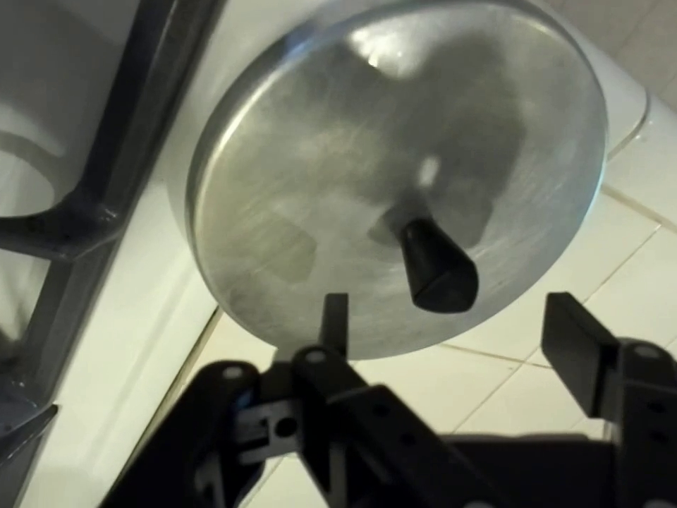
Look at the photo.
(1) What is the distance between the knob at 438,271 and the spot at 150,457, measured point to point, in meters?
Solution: ~0.103 m
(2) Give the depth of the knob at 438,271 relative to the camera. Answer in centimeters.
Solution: ~16.4 cm
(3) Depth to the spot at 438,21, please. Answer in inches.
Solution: ~5.6 in
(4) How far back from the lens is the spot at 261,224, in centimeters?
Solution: ~17.4 cm
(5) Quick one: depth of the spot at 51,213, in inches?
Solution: ~7.1 in
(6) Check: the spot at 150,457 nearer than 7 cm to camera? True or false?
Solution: false
